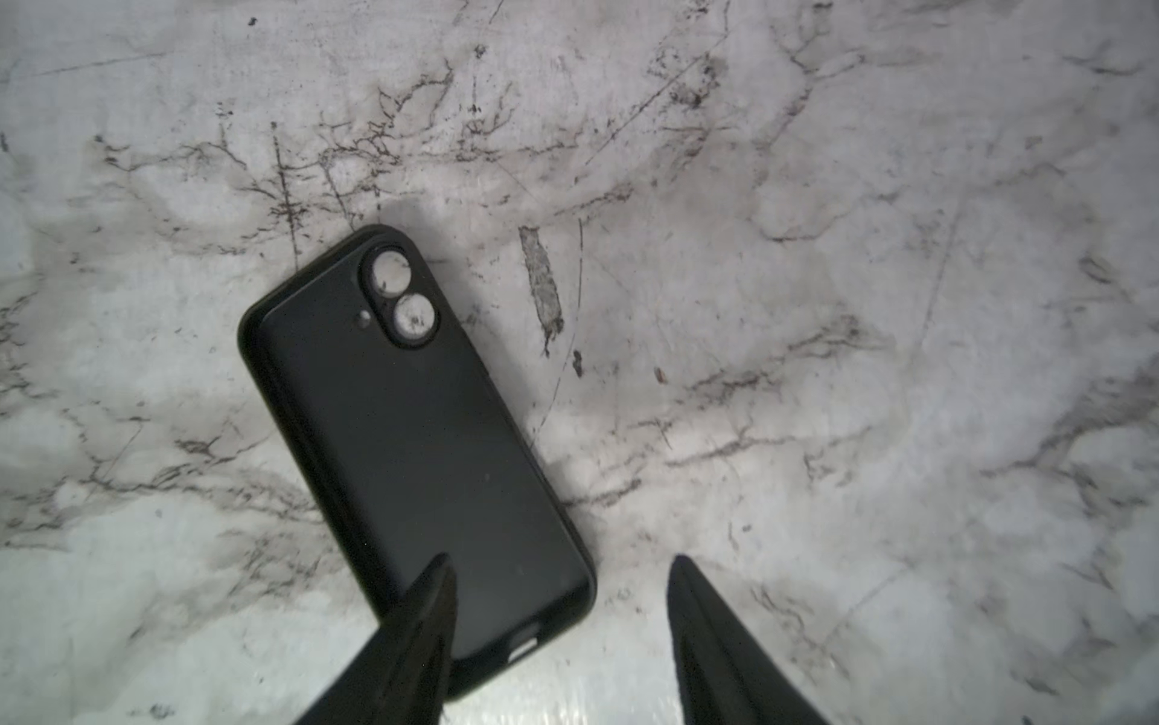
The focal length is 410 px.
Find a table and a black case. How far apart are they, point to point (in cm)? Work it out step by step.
Table: pixel (879, 315), depth ≈ 14.8 cm
Black case: pixel (408, 440), depth ≈ 15.2 cm
Gap across the image ≈ 17.9 cm
Depth gap = 15.2 − 14.8 = 0.4 cm
Straight-line distance = √(gap across the image² + depth gap²) = √(17.9² + 0.4²) = 17.9 cm
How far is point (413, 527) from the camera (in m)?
0.15
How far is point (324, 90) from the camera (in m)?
0.16
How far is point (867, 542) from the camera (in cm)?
14.5
